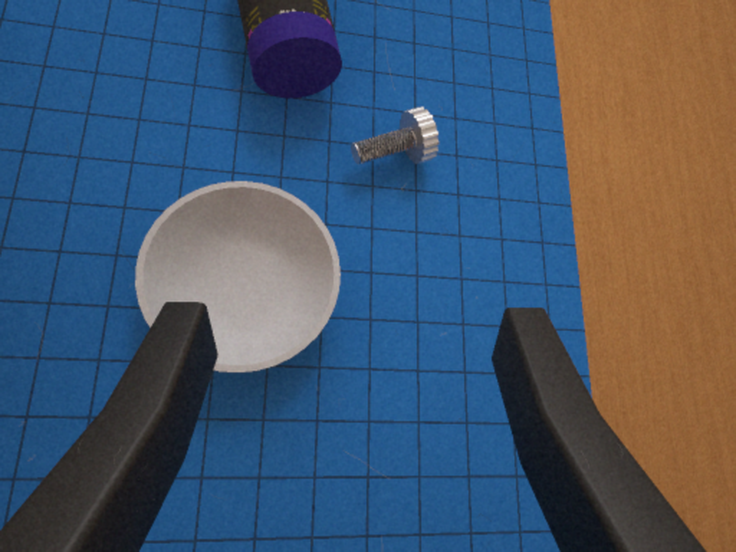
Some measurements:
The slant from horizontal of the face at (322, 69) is 90°.
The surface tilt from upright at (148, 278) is 30°.
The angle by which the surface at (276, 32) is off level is 26°.
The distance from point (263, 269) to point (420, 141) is 4.1 in.
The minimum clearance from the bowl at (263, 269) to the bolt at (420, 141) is 1.6 in.
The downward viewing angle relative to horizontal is 71°.
